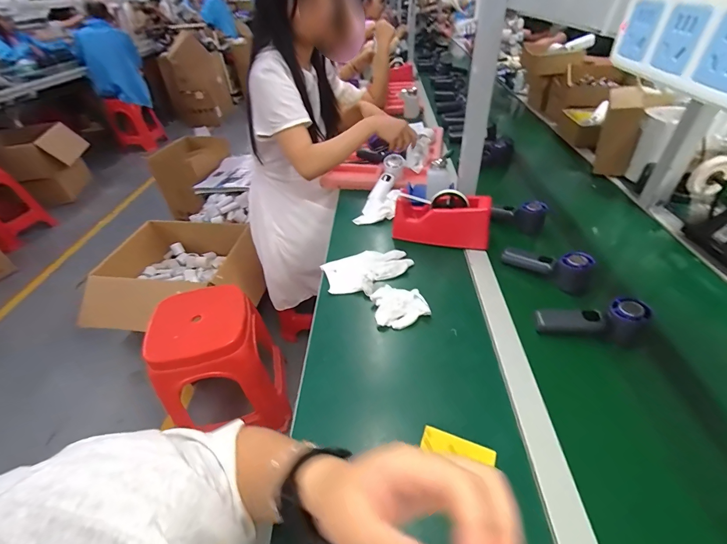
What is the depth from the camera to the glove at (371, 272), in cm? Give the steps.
Edge pixels: (328, 289), (413, 263)
Physical size across the line of sight ≈ 18.1 cm
Apparent size = √((413 - 328)² + (289 - 263)²) = 89 px
Focal length ≈ 340 px
Distance from the camera = focal length × physical size / apparent size = 340 × 18.1 / 89 = 69.1 cm
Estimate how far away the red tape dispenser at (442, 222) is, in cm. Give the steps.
Edge pixels: (394, 215), (490, 223)
Physical size across the line of sight ≈ 20.7 cm
Apparent size = √((490 - 394)² + (223 - 215)²) = 96 px
Distance from the camera = focal length × physical size / apparent size = 340 × 20.7 / 96 = 73.3 cm
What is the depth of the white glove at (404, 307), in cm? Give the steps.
Edge pixels: (375, 311), (431, 312)
Physical size across the line of sight ≈ 10.0 cm
Apparent size = √((431 - 375)² + (312 - 311)²) = 56 px
Distance from the camera = focal length × physical size / apparent size = 340 × 10.0 / 56 = 60.7 cm
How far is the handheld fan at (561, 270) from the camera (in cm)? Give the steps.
Edge pixels: (505, 249), (590, 279)
Physical size across the line of sight ≈ 17.1 cm
Apparent size = √((590 - 505)² + (279 - 249)²) = 90 px
Distance from the camera = focal length × physical size / apparent size = 340 × 17.1 / 90 = 64.6 cm
